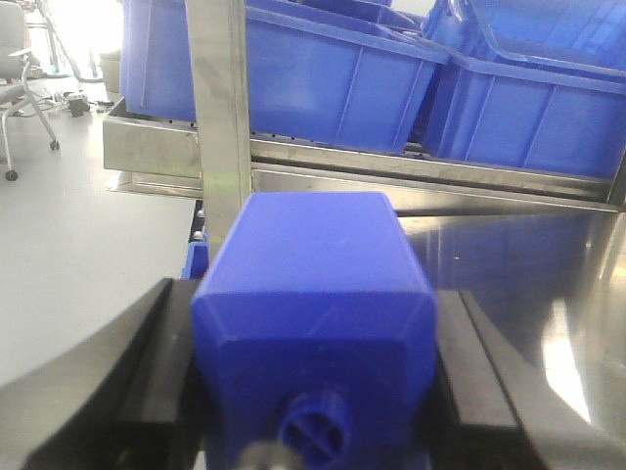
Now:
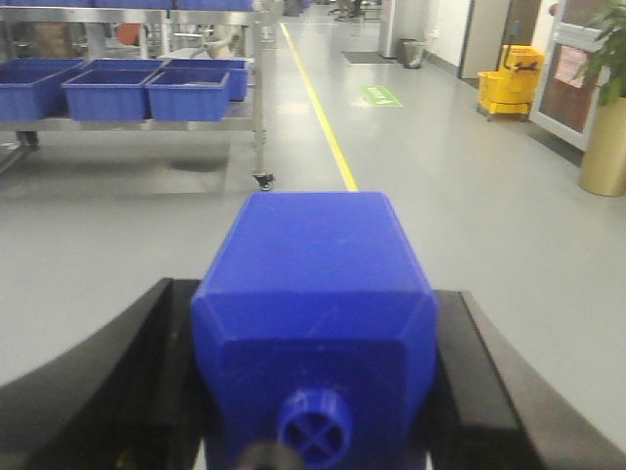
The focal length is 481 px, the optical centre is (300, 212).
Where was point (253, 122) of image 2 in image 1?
hidden
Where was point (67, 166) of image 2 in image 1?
hidden
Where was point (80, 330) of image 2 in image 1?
hidden
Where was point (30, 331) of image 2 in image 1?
[89, 311]
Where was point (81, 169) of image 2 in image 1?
hidden
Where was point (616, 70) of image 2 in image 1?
out of view
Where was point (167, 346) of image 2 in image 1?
on the gripper
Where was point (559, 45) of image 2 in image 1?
out of view
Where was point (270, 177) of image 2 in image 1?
hidden
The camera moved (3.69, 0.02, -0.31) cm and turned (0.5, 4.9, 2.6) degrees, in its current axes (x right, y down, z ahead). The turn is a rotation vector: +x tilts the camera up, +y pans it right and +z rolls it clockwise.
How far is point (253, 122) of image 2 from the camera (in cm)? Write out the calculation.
Match in image 1: hidden, so can't triangulate
Depth by eye ≈ 242.4 cm
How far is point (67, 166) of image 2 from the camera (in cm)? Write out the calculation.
Match in image 1: hidden, so can't triangulate
Depth by eye ≈ 282.9 cm
